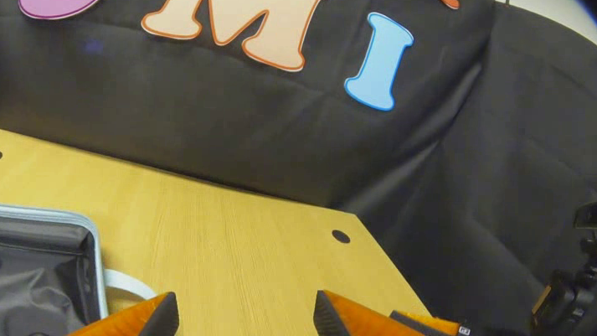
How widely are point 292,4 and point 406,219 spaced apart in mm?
774

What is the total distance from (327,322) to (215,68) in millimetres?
501

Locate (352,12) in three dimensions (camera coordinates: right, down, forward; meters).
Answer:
(0.139, -0.394, 0.500)

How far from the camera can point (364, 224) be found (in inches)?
32.24

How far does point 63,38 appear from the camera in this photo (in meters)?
0.313

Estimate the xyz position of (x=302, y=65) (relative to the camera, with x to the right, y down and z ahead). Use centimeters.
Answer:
(1.6, -24.0, 52.2)

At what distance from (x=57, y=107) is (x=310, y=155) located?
1.974 ft

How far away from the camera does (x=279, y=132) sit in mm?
580

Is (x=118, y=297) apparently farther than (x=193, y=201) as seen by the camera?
No

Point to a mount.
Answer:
(594,249)

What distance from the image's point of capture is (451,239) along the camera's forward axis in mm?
695

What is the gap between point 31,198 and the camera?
0.277 metres

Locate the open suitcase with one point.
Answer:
(7,281)

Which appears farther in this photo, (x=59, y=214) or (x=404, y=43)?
(x=404, y=43)

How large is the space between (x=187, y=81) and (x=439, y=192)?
78.7 cm

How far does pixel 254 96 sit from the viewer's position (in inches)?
20.62

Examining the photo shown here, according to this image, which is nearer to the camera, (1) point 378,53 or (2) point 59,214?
(2) point 59,214

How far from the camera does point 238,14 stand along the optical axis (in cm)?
42.4

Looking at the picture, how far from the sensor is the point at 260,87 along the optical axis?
518 mm

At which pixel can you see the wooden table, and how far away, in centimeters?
[234, 241], 46.0 centimeters
